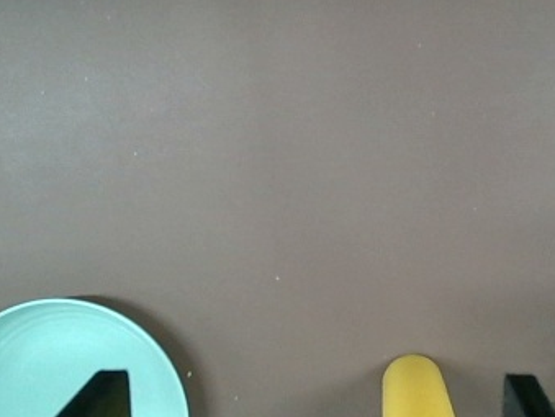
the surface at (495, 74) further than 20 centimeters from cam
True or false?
true
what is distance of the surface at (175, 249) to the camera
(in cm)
52.6 centimeters
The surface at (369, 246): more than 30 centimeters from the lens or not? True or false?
true
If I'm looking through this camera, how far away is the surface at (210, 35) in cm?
50.4 centimeters
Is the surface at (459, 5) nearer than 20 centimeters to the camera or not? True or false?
false
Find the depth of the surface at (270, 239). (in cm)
51.2 centimeters
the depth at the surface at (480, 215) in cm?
48.3 centimeters
